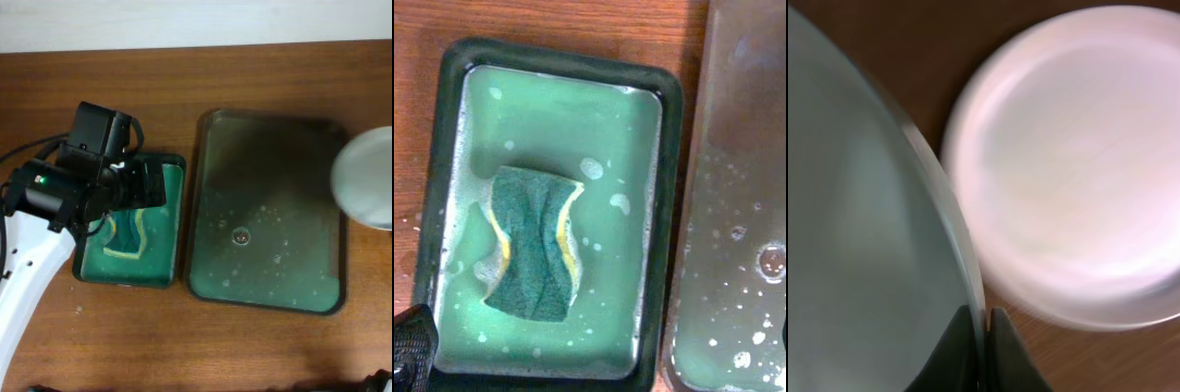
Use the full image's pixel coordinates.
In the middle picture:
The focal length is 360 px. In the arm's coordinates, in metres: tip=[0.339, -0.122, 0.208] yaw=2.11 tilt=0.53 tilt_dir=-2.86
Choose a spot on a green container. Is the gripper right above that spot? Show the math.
Green container: at (557, 110)
Where the gripper would land: (575, 249)
Gap right in the picture ≈ -0.018 m
Gap up in the picture ≈ 0.120 m
Picture right, in the arm's axes = (cos(yaw), sin(yaw)) = (cos(2.11), sin(2.11)) = (-0.513, 0.858)
Picture up, in the arm's axes = (-sin(yaw), cos(yaw)) = (-0.858, -0.513)
Move = gap right × picture right + gap up × picture up = -0.018 × (-0.513, 0.858) + 0.120 × (-0.858, -0.513) = (-0.094, -0.077) m
New position = tip + move = (0.339, -0.122) + (-0.094, -0.077) = (0.245, -0.199) m
Length of the move = √((-0.094)² + (-0.077)²) = 0.122 m
Lined up (within 0.02 m)? 0.122 ≥ 0.02, so no
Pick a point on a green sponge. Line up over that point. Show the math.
Green sponge: at (530, 245)
Where the gripper would land: (575, 249)
Gap right in the picture ≈ -0.036 m
Gap up in the picture ≈ 0.005 m
Picture right, in the arm's axes = (cos(yaw), sin(yaw)) = (cos(2.11), sin(2.11)) = (-0.513, 0.858)
Picture up, in the arm's axes = (-sin(yaw), cos(yaw)) = (-0.858, -0.513)
Move = gap right × picture right + gap up × picture up = -0.036 × (-0.513, 0.858) + 0.005 × (-0.858, -0.513) = (0.014, -0.033) m
New position = tip + move = (0.339, -0.122) + (0.014, -0.033) = (0.353, -0.155) m
Length of the move = √(0.014² + (-0.033)²) = 0.036 m
Lined up before moving (within 0.02 m)? 0.036 ≥ 0.02, so no
